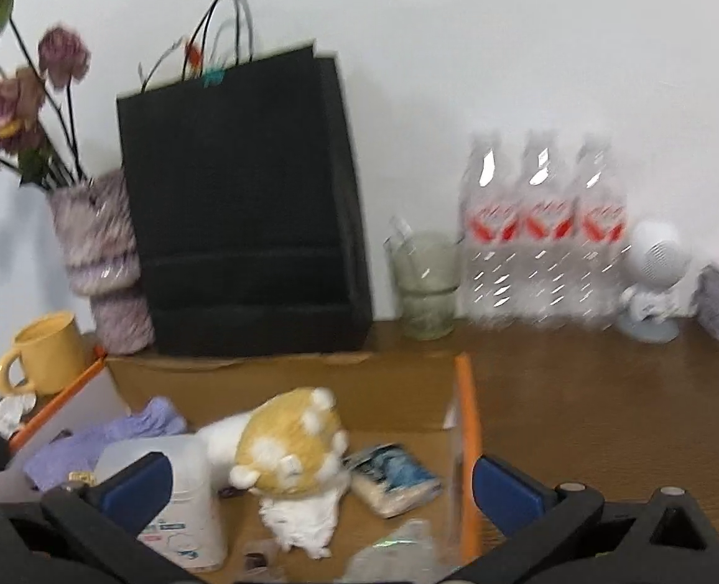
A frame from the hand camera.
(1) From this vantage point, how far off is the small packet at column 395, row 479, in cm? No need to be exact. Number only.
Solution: 29
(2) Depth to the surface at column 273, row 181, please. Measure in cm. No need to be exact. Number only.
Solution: 45
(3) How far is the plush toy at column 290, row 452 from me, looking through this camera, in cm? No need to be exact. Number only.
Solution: 25
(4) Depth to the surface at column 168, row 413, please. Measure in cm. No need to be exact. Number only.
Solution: 35
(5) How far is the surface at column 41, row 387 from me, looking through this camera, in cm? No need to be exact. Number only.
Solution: 48
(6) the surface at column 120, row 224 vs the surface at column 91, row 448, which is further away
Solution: surface at column 120, row 224
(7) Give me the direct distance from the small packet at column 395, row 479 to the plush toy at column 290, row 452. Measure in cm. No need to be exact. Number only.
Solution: 9
